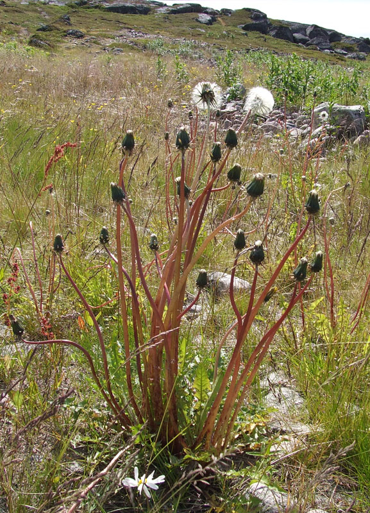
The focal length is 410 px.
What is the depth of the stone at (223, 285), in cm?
241.0
